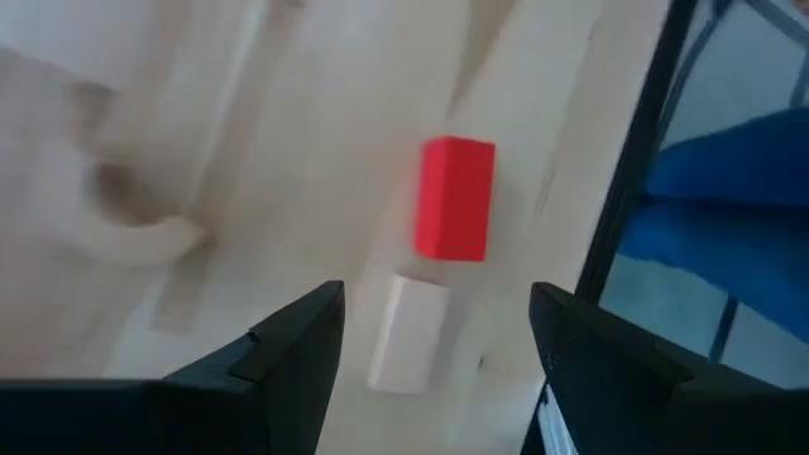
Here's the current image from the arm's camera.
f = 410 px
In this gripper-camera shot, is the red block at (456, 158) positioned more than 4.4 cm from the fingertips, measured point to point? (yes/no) yes
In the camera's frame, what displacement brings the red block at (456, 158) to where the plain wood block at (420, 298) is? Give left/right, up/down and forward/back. left 1.7 cm, then down 7.1 cm, then forward 2.2 cm
